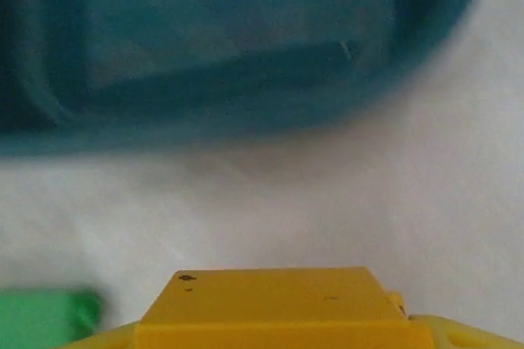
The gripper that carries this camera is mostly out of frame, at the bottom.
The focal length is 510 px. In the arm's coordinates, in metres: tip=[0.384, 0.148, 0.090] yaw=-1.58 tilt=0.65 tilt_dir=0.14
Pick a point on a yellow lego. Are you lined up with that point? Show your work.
Yellow lego: at (260, 309)
Going straight down, the gripper lands at: (288, 344)
Offset right in the image: about -0.002 m
Offset up in the image: about 0.009 m
Image right, in the arm's axes = (cos(yaw), sin(yaw)) = (cos(-1.58), sin(-1.58)) = (-0.009, -1.000)
Image up, in the arm's axes = (-sin(yaw), cos(yaw)) = (1.000, -0.009)
Move = offset right * image right + offset up * image up = -0.002 * (-0.009, -1.000) + 0.009 * (1.000, -0.009) = (0.009, 0.002) m
Target = tip + move = (0.384, 0.148) + (0.009, 0.002) = (0.393, 0.150) m
Distance to move = sqrt(0.009^2 + 0.002^2) = 0.009 m
Lined up (within 0.02 m)? 0.009 < 0.02, so yes
